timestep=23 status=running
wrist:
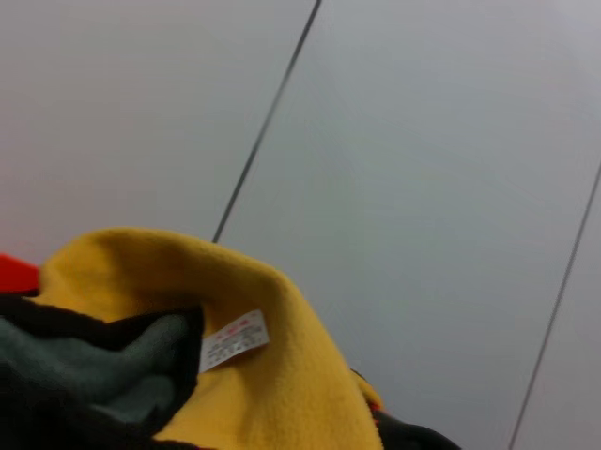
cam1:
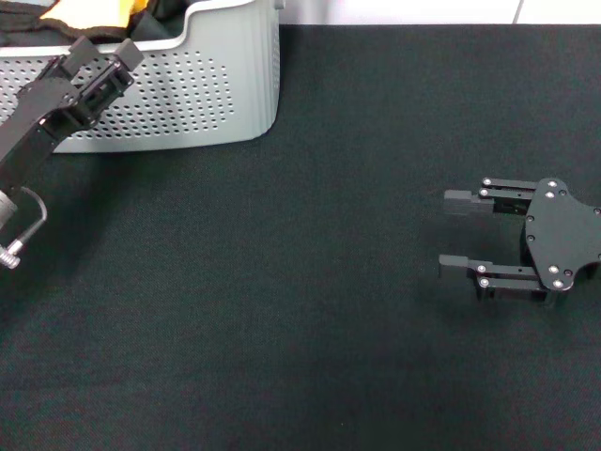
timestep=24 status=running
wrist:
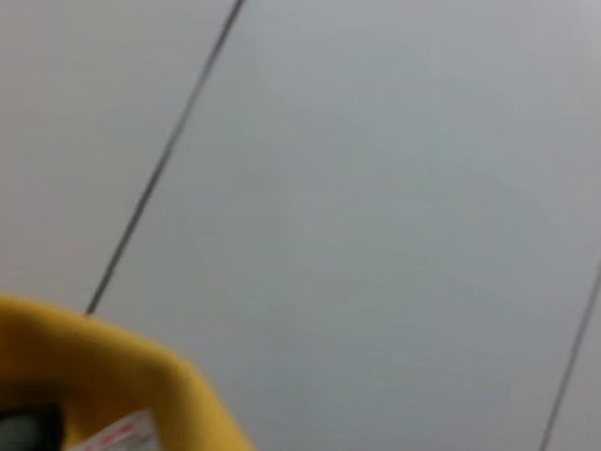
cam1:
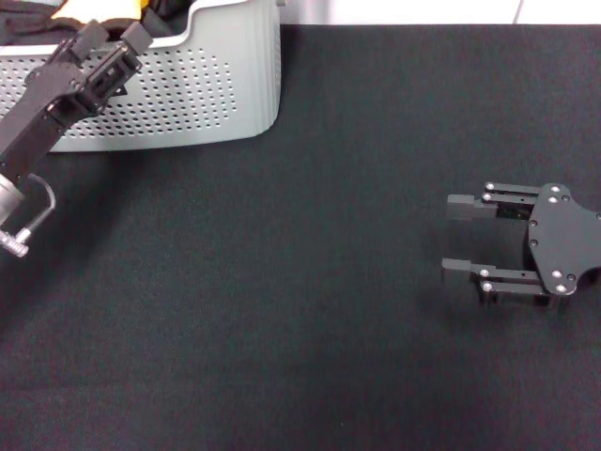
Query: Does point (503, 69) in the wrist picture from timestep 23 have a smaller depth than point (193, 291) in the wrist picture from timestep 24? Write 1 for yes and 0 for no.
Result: 0
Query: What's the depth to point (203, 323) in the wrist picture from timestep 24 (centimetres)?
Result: 46.5 cm
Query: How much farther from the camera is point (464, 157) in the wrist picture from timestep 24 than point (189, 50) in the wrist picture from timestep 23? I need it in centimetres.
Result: 12.9 cm
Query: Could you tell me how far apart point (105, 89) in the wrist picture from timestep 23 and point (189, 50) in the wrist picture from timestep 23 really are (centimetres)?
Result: 7.2 cm
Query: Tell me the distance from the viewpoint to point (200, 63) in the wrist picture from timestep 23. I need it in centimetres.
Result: 44.5 cm
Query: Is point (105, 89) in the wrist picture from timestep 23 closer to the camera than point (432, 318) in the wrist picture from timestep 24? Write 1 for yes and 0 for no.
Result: 1
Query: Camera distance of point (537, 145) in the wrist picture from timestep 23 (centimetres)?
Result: 59.6 cm
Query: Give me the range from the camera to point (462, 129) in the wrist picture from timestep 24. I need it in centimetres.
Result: 57.0 cm
